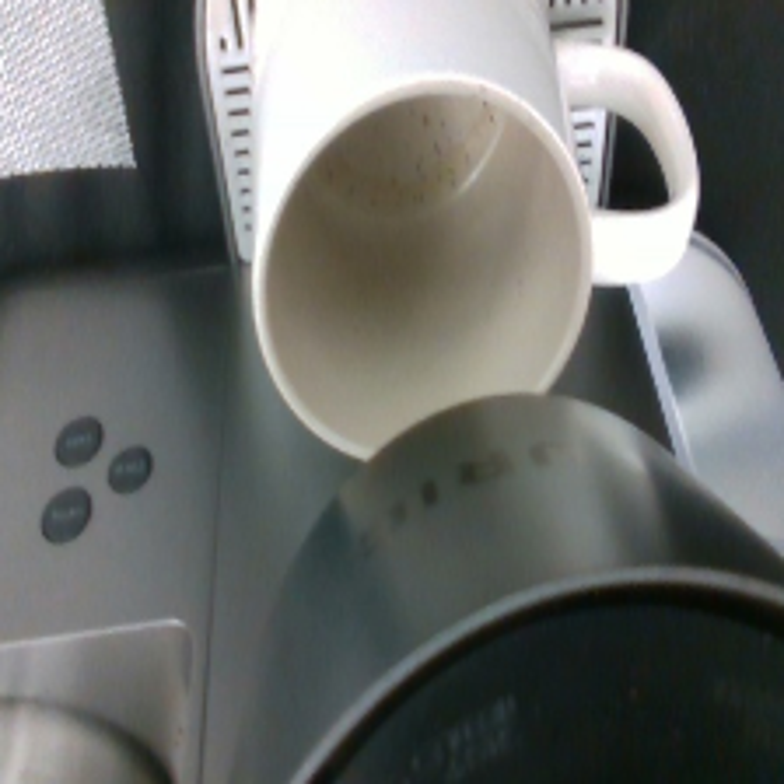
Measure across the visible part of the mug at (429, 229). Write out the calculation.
Physical size ~ 12.4 cm
Endpoints: (257, 229), (691, 229)
Size in the image = 691 - 257 = 434 px
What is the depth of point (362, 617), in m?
0.103
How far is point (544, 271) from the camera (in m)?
0.266
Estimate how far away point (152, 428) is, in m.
0.301
